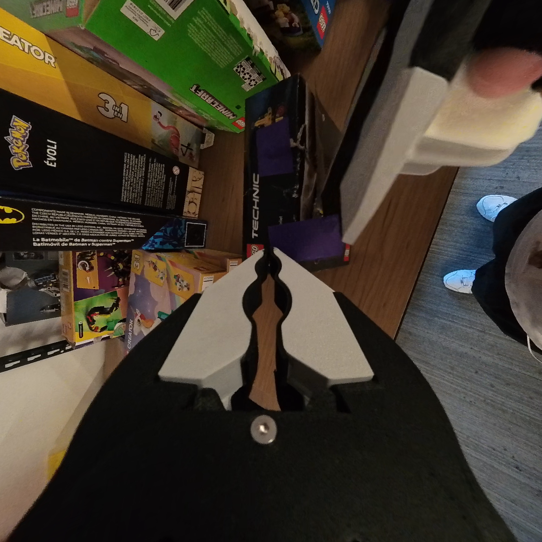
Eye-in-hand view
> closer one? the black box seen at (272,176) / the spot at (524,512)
the black box seen at (272,176)
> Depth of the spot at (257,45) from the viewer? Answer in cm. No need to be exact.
approximately 21 centimetres
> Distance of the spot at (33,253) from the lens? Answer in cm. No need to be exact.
approximately 32 centimetres
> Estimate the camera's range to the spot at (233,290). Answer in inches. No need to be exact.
approximately 4 inches
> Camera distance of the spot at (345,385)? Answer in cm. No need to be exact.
approximately 6 centimetres
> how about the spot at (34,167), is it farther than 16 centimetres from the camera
yes
